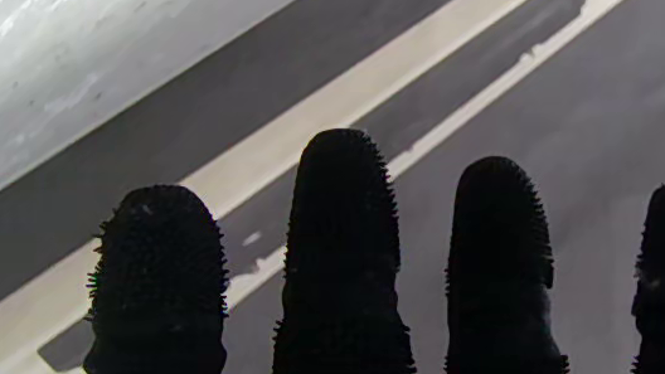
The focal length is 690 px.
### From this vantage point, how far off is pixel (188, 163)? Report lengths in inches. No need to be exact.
23 inches.

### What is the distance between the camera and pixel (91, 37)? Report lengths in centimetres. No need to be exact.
41 centimetres.

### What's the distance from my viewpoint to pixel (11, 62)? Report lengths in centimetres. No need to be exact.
38 centimetres.

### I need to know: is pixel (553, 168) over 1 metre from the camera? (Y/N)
N.

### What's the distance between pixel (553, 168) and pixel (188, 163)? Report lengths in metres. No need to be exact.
0.33 metres.

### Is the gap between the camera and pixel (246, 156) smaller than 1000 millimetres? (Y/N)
Y.

